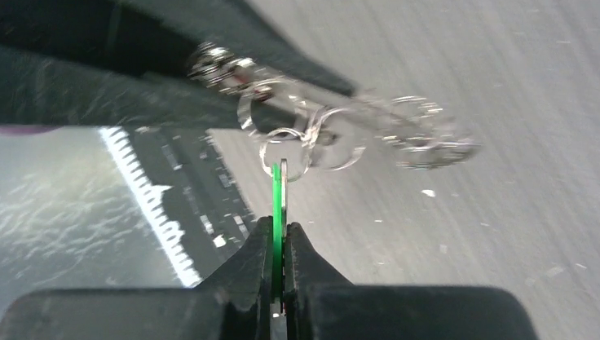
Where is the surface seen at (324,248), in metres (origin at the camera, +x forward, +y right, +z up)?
(0.416, 0.029, -0.093)

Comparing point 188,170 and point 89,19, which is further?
point 188,170

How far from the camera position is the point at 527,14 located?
1.208 feet

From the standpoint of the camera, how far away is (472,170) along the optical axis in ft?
1.262

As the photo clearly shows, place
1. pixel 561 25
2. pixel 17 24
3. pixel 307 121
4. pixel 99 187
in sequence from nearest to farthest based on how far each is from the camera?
pixel 17 24 → pixel 307 121 → pixel 561 25 → pixel 99 187

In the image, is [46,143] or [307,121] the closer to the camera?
[307,121]

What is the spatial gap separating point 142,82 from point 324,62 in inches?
12.48

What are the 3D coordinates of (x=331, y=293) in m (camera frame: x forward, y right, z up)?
(0.034, 0.003, -0.012)

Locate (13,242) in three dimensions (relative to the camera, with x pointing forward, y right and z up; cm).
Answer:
(48.4, -41.2, -10.4)

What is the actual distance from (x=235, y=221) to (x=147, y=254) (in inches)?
5.14

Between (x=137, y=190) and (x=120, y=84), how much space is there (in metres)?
0.379

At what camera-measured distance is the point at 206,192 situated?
17.06 inches

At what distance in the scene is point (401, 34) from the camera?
1.274 feet

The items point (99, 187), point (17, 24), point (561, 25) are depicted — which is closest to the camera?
point (17, 24)

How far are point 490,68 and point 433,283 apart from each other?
24.0cm

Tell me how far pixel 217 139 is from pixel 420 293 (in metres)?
0.413

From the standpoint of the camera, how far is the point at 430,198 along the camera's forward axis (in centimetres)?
39.3

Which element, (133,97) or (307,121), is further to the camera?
(307,121)

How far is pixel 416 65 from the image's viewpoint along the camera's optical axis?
1.271 feet

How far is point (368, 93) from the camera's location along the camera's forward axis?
39.7 cm

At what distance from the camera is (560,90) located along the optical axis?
36.7 centimetres

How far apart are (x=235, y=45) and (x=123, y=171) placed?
39.6cm

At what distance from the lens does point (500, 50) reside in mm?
374
